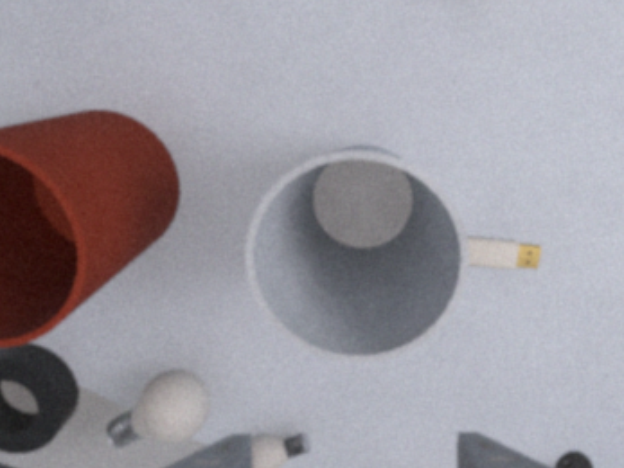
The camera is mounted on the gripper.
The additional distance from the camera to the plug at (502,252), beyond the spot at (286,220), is 4.2 cm.
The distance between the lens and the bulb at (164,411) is 31.8 cm.
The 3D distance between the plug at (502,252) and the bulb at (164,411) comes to 19.2 cm.
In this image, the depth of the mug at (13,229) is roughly 30.2 cm.
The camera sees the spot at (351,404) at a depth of 34.8 cm.
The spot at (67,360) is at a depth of 35.8 cm.
